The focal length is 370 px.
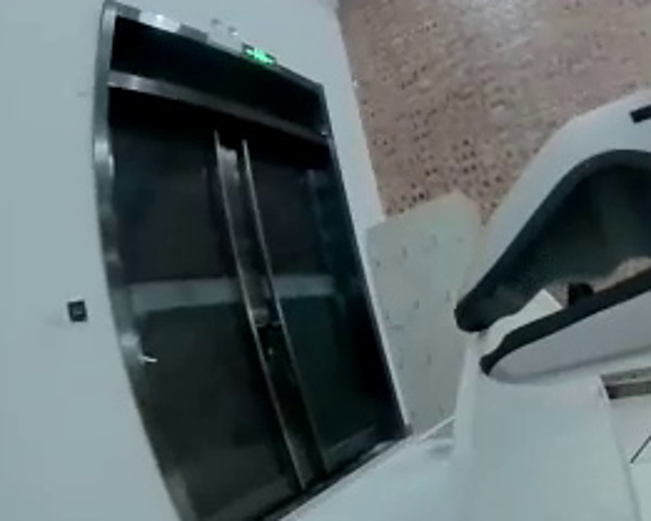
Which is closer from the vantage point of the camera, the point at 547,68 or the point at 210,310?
the point at 210,310

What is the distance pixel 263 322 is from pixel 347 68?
2.92 metres

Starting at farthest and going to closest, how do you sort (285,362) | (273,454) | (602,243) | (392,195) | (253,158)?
(392,195)
(253,158)
(285,362)
(273,454)
(602,243)

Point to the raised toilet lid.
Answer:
[540,497]

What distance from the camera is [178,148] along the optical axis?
2.58 meters

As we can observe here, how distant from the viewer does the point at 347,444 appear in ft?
8.67

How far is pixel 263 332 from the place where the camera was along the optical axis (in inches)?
99.81

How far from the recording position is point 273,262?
2826 mm

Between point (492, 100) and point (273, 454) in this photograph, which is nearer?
point (273, 454)

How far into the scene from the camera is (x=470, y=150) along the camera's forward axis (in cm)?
315.2

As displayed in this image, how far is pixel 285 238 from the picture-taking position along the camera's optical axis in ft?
9.84

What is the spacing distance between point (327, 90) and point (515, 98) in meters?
1.66

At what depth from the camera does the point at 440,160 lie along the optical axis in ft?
10.96

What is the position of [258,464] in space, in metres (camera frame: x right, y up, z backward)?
(-0.473, -1.184, -2.129)

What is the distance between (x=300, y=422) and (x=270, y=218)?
1473 mm

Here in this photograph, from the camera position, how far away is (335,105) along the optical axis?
3724mm

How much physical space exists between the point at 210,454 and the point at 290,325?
1.05 metres

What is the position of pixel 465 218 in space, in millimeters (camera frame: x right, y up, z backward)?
(998, 352, -2757)
